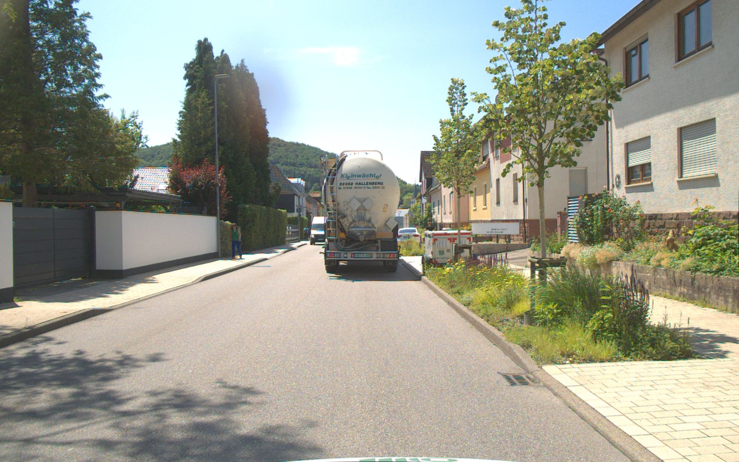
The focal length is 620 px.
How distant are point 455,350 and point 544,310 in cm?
132

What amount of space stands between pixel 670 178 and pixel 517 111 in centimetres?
1017

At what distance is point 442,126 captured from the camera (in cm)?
1685

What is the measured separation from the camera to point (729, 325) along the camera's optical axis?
337 inches

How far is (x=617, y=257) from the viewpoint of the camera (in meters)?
14.3

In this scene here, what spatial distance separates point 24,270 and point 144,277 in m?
4.33

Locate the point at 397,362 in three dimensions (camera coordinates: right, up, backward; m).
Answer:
(0.25, -1.49, -7.18)

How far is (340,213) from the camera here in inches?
756

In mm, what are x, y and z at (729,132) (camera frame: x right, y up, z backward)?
(8218, 2098, -14446)

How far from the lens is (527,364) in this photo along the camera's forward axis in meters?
7.04

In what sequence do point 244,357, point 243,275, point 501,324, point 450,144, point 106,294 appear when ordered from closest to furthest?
point 244,357, point 501,324, point 106,294, point 450,144, point 243,275

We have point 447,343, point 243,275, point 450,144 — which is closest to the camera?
point 447,343

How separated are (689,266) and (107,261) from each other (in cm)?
1469

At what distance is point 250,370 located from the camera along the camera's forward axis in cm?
674

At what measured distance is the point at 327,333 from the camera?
30.4ft

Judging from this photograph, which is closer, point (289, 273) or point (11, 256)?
point (11, 256)

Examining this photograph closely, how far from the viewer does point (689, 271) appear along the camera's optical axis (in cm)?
1105

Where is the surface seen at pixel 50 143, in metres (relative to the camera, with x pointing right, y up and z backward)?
(-8.20, 2.02, -15.71)

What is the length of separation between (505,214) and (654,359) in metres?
30.1

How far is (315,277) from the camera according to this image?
19742 mm

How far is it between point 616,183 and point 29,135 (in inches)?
713

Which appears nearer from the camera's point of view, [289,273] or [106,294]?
[106,294]

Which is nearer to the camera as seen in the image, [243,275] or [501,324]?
[501,324]
